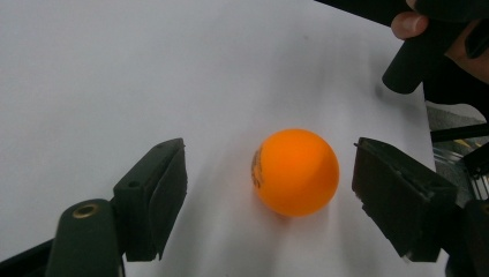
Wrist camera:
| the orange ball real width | 37 mm |
